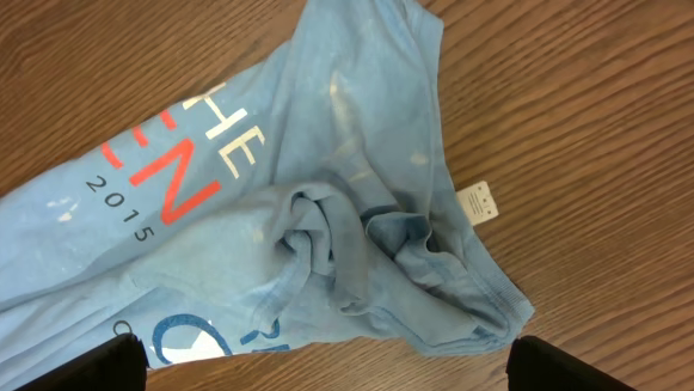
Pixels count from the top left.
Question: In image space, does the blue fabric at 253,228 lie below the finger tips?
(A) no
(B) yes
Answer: A

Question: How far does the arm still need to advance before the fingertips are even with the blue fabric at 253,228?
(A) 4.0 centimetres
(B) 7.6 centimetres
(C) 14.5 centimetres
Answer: C

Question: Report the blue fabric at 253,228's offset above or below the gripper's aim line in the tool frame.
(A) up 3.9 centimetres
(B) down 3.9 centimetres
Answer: B

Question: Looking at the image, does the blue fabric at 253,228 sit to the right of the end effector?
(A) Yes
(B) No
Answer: B

